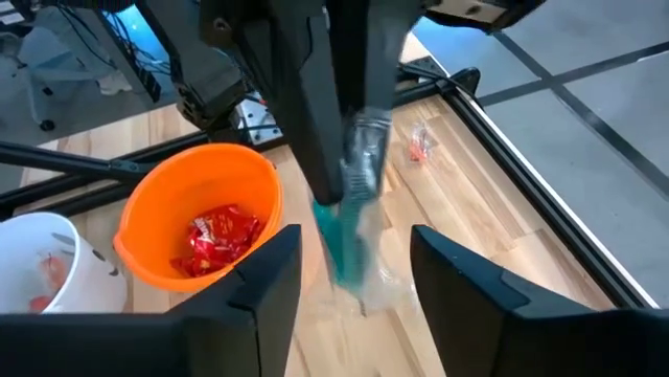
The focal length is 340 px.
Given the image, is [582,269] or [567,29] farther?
[567,29]

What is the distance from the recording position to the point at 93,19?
4.042 ft

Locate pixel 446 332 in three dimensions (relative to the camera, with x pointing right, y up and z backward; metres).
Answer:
(0.027, -0.035, -0.081)

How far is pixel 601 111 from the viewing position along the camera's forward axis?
1.620 meters

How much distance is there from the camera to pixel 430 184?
488mm

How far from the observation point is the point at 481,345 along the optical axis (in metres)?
0.067

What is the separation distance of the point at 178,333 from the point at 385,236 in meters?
0.427

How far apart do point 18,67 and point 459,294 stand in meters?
2.672

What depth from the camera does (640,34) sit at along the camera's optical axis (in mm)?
1904

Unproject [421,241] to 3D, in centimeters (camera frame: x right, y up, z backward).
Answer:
(2.5, -1.5, -9.4)

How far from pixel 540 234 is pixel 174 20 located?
513mm

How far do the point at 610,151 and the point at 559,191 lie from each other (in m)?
0.352

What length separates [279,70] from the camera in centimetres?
10.2

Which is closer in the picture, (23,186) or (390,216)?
(390,216)

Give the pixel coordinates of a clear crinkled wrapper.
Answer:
(350, 226)

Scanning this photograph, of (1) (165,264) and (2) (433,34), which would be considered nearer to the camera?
(1) (165,264)

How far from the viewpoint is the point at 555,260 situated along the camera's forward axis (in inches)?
16.14

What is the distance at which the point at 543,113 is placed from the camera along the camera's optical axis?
1.644 metres
